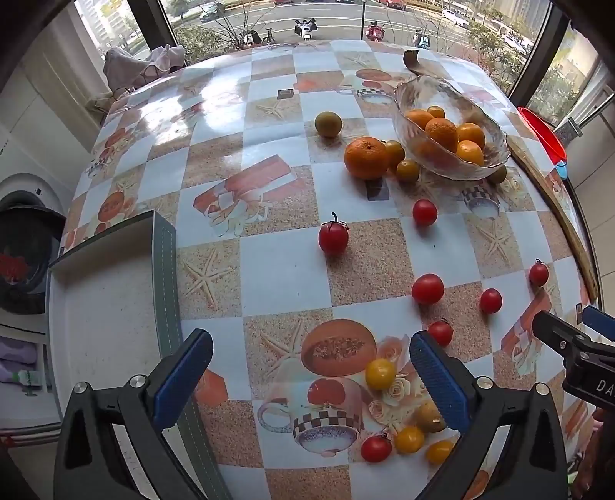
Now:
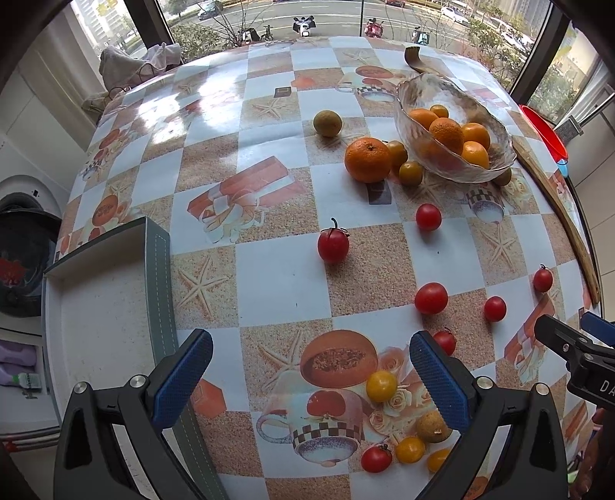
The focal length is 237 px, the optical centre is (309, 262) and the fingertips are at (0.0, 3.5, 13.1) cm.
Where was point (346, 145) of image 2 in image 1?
[345, 144]
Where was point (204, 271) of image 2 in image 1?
[209, 263]
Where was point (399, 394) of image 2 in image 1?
[397, 383]
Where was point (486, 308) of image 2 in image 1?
[482, 300]
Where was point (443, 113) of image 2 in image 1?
[439, 114]
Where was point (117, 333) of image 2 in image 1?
[122, 325]
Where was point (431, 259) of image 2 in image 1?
[427, 252]
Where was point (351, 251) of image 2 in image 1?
[350, 243]
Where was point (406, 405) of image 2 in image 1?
[404, 395]
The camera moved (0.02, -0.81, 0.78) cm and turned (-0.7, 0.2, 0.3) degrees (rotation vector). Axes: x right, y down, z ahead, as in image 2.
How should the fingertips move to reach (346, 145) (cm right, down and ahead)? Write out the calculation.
In image 1: (345, 144)
Lens distortion: too large to triangulate
Estimated depth ≈ 20.1 cm
Right of the camera ≈ 3.4 cm
Down from the camera ≈ -11.0 cm
Offset = (right, down, depth) - fingertips = (3.4, -11.0, 20.1) - (0.0, 3.5, 13.1) = (3.4, -14.5, 7.0) cm
Between the fingers? no
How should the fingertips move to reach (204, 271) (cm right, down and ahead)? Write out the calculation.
In image 1: (209, 263)
Lens distortion: too large to triangulate
Estimated depth ≈ 17.5 cm
Right of the camera ≈ -8.3 cm
Down from the camera ≈ 0.7 cm
Offset = (right, down, depth) - fingertips = (-8.3, 0.7, 17.5) - (0.0, 3.5, 13.1) = (-8.3, -2.8, 4.4) cm
Between the fingers? no
